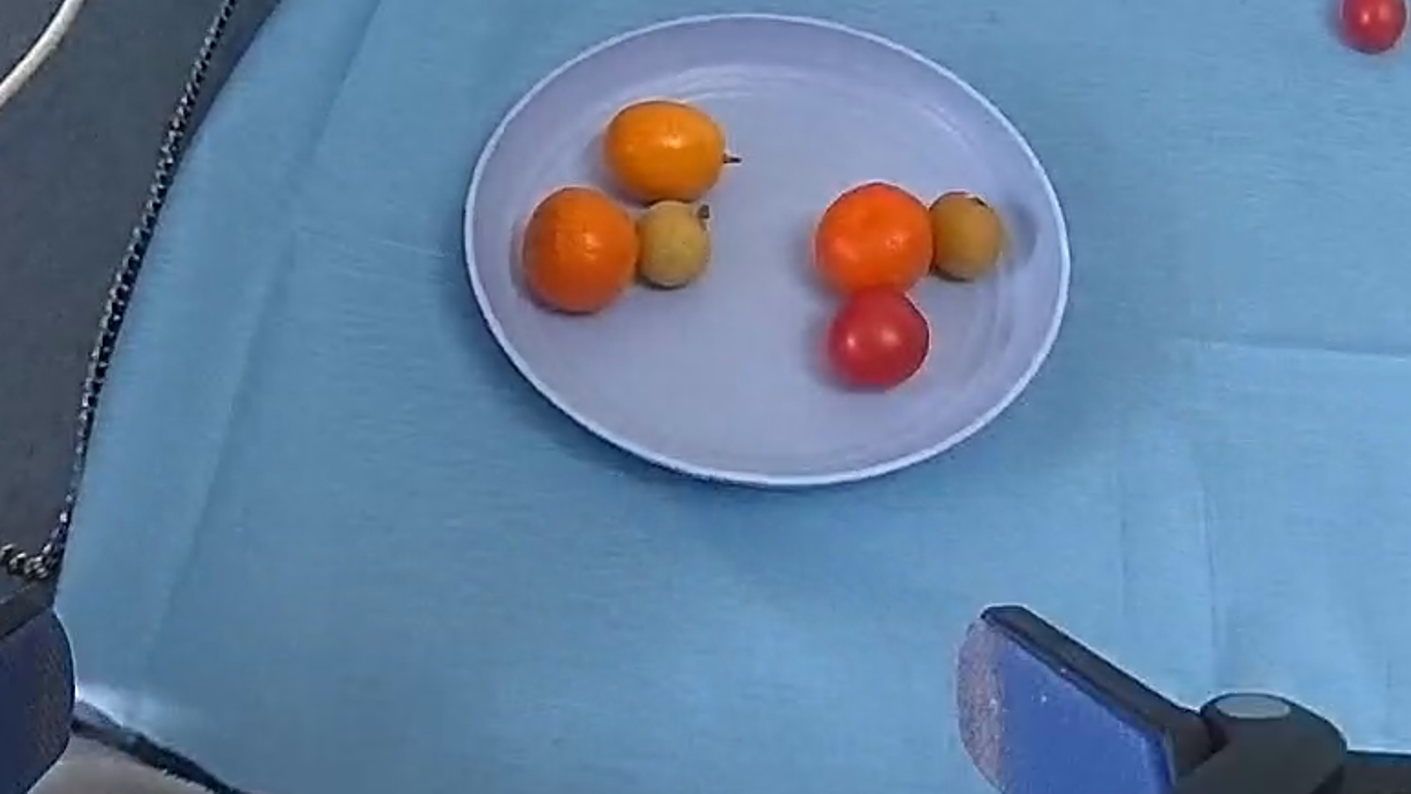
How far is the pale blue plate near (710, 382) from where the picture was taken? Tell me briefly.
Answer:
16 in.
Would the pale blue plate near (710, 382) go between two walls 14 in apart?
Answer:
Yes.
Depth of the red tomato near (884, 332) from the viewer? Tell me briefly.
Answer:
It's roughly 15 in from the lens.
